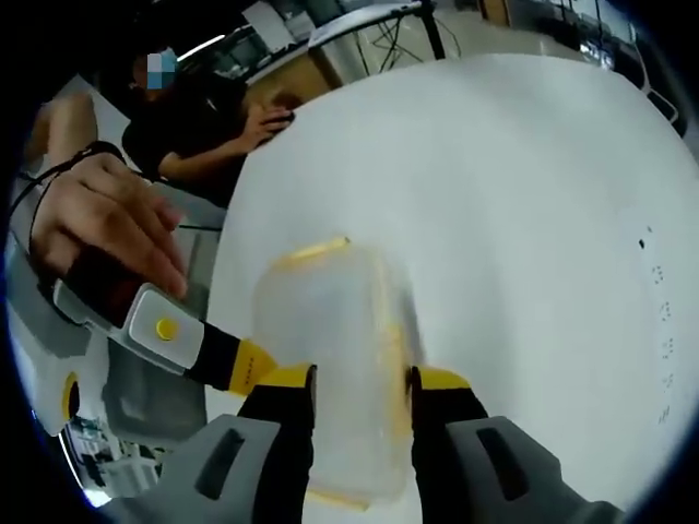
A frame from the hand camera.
Question: Which has more distance from the camera: the point at x=404, y=128 or the seated person near x=202, y=120?
Answer: The seated person near x=202, y=120.

Question: Please estimate how far the seated person near x=202, y=120 lies from the point at x=232, y=258.
Answer: 48.3 centimetres.

Question: Tell me the distance from the viewpoint to the point at x=232, y=258.
Answer: 31.6 centimetres.

Question: checking depth order, the point at x=458, y=252 or the point at x=532, y=297 nearer the camera?
Answer: The point at x=532, y=297.

Question: From where the camera sits, does the point at x=360, y=258 lie nearer than the point at x=166, y=258?
Answer: No.

